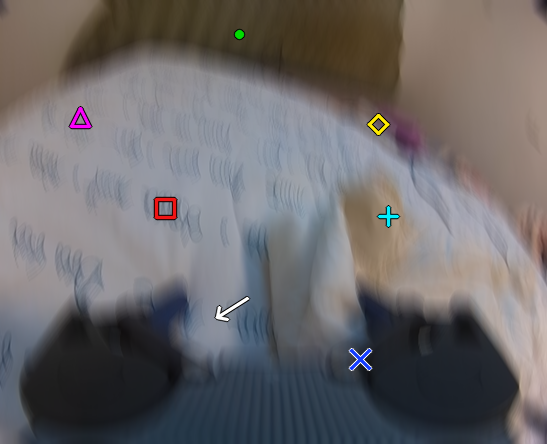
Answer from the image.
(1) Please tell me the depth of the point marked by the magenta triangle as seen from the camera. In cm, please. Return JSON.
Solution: {"result_cm": 20.2}
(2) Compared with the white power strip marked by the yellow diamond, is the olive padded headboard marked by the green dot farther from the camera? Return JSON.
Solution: {"result": false}
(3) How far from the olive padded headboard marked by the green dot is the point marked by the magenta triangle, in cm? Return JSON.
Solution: {"result_cm": 68.3}
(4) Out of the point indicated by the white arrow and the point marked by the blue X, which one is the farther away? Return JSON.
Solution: {"result": "point indicated by the white arrow"}
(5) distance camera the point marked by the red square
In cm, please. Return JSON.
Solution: {"result_cm": 17.8}
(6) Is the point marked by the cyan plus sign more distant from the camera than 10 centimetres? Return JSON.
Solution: {"result": true}
